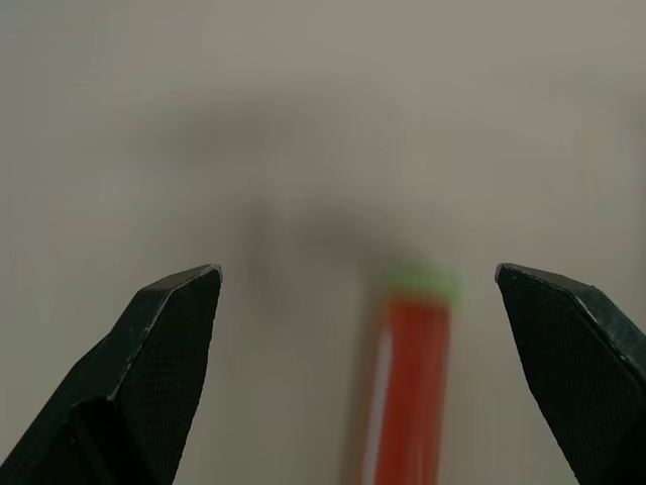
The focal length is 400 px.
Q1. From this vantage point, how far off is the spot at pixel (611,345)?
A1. Looking through the camera, the spot at pixel (611,345) is about 0.062 m away.

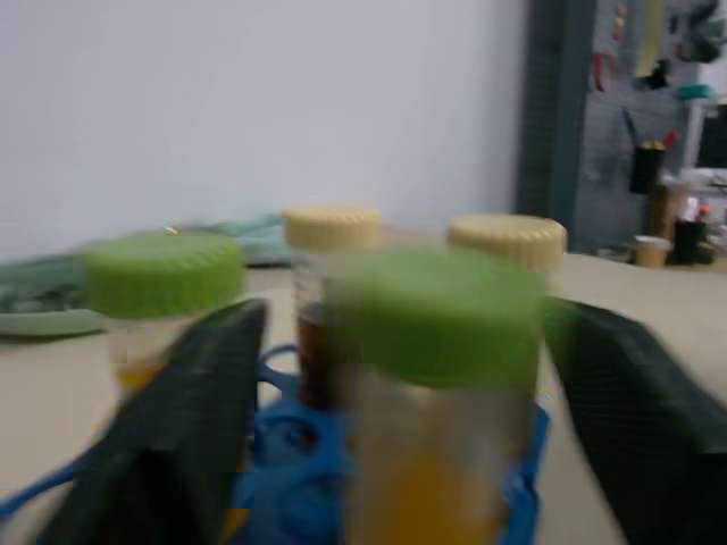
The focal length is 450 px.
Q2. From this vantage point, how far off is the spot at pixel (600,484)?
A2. Looking through the camera, the spot at pixel (600,484) is about 0.079 m away.

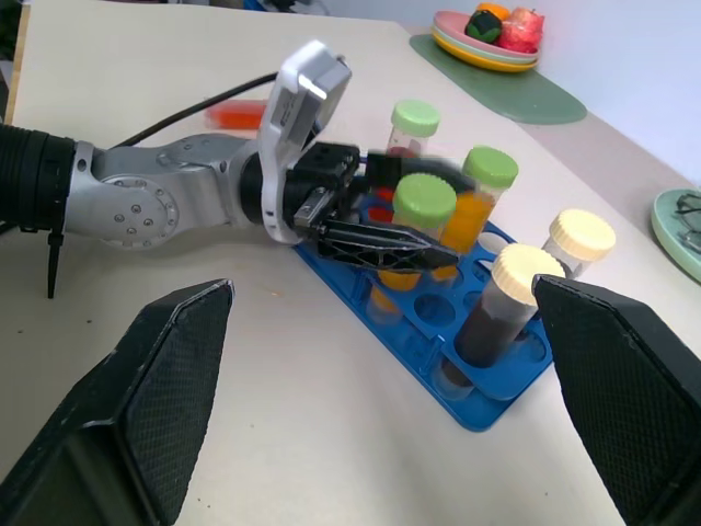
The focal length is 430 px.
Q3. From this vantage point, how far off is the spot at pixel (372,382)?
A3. Looking through the camera, the spot at pixel (372,382) is about 0.281 m away.

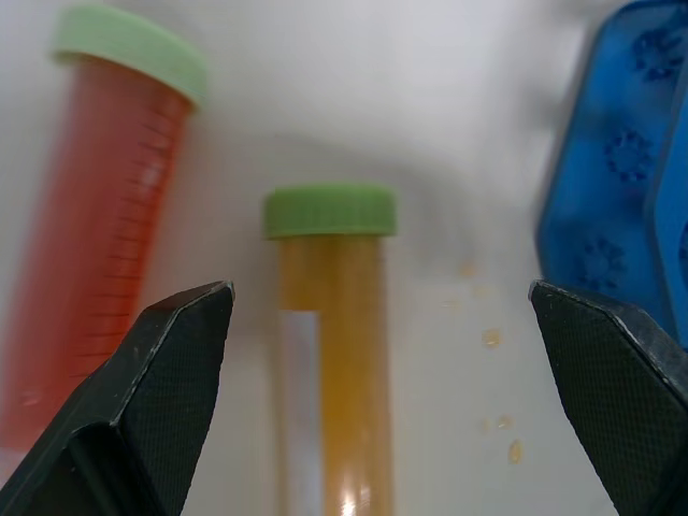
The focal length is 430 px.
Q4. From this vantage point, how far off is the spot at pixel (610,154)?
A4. Looking through the camera, the spot at pixel (610,154) is about 0.139 m away.

